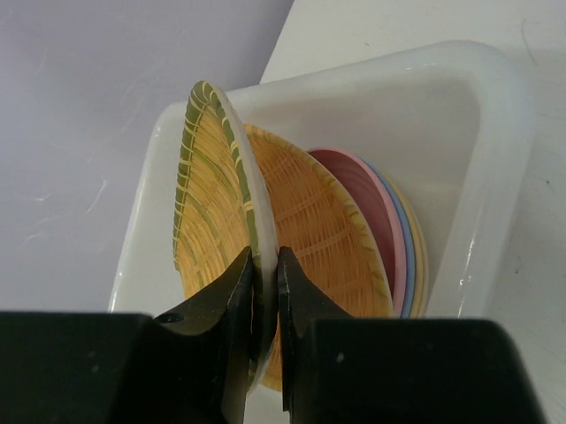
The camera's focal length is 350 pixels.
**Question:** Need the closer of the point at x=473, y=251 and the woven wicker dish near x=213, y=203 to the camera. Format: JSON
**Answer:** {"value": "point at x=473, y=251"}

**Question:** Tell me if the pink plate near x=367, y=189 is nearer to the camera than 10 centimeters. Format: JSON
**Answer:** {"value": false}

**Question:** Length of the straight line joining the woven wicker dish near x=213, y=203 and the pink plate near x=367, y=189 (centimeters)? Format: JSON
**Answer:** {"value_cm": 11.2}

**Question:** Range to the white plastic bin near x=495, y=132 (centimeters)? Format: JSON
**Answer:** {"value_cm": 12.9}

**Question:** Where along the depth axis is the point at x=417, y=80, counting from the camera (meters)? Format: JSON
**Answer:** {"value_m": 0.158}

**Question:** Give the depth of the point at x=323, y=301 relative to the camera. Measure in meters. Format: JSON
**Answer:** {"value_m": 0.087}

